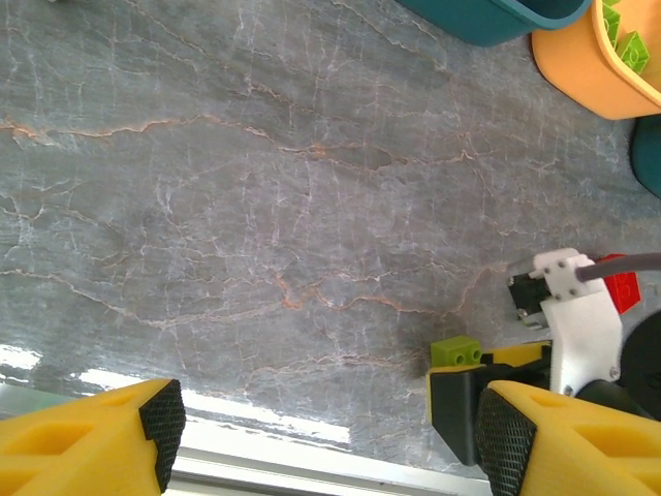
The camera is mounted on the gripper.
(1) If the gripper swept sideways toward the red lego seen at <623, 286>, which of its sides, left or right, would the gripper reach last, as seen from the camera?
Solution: Right.
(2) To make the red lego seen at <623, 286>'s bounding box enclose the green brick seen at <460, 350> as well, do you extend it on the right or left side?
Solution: Left.
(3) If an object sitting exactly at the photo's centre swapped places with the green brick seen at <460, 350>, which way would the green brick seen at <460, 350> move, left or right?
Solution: Left.
